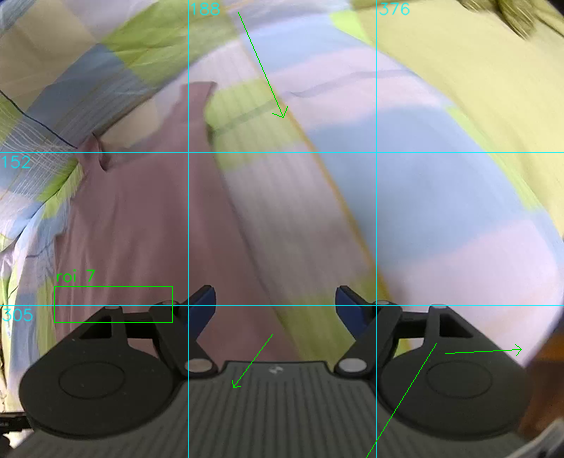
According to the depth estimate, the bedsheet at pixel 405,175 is 20.1 centimetres from the camera.
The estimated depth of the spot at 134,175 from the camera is 31.6 centimetres.
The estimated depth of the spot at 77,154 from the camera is 37.1 centimetres.
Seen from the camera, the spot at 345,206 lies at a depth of 20.8 centimetres.
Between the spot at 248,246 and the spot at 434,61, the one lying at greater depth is the spot at 434,61.
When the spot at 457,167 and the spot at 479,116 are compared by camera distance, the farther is the spot at 479,116.
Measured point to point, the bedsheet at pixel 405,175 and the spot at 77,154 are 51.0 centimetres apart.
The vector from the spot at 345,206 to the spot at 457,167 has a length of 11.1 centimetres.
